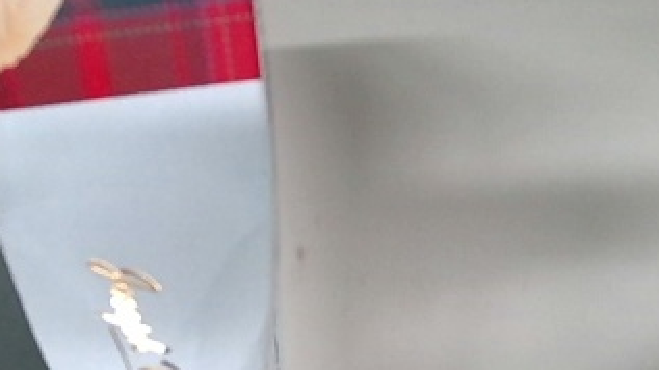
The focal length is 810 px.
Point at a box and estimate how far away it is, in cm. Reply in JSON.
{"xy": [123, 254], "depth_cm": 11.9}
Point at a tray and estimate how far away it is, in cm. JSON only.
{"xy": [591, 192], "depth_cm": 27.6}
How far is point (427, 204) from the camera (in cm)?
27.7
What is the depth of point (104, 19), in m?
0.111
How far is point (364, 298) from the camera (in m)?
0.283
